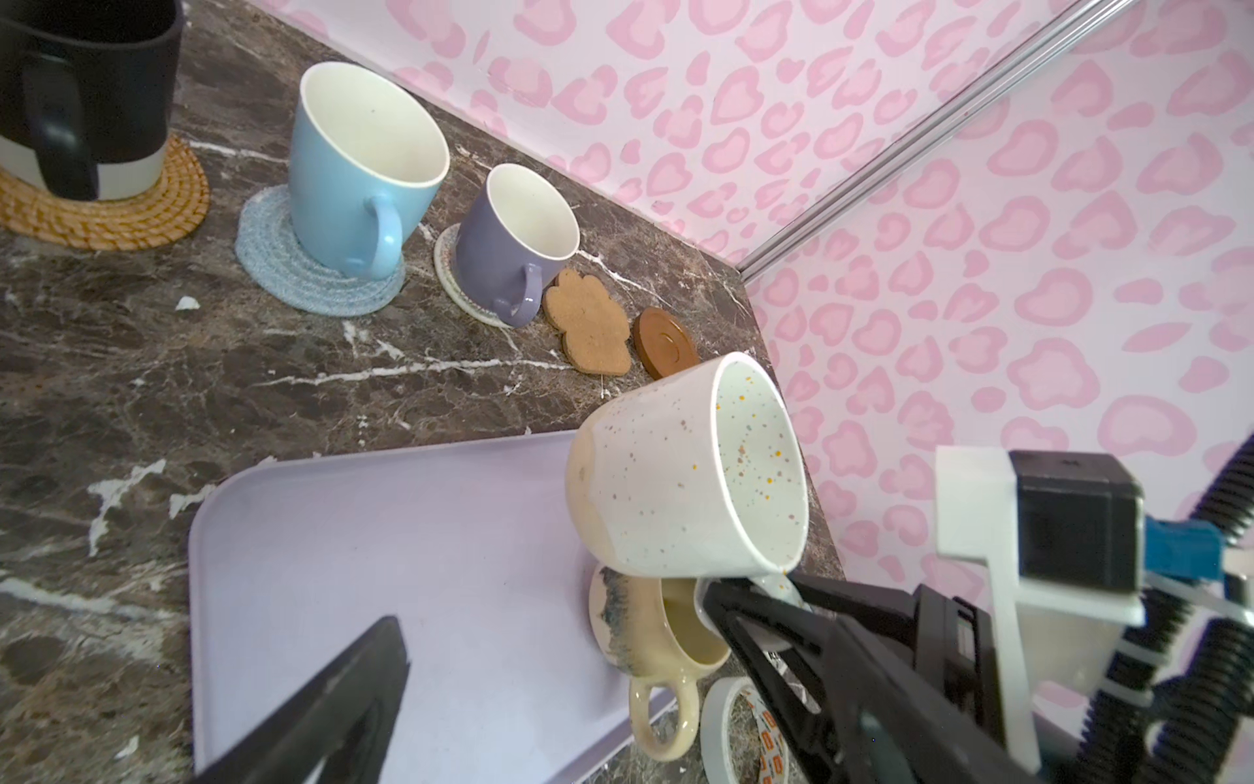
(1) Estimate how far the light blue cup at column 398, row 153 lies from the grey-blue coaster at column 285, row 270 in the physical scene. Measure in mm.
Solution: 108 millimeters
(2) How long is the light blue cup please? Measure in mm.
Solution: 118 millimeters
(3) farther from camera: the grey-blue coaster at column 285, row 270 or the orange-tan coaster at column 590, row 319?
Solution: the orange-tan coaster
